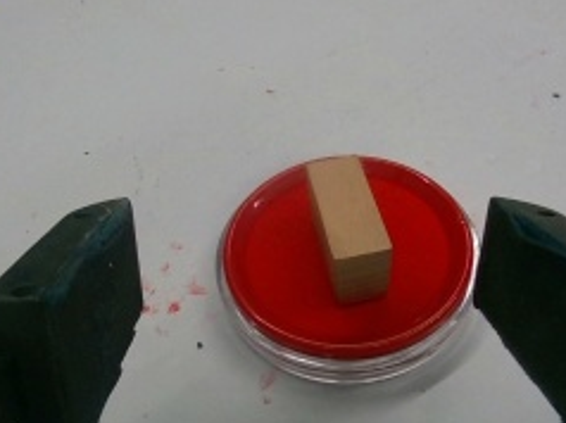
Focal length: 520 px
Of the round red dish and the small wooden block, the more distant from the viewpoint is the round red dish.
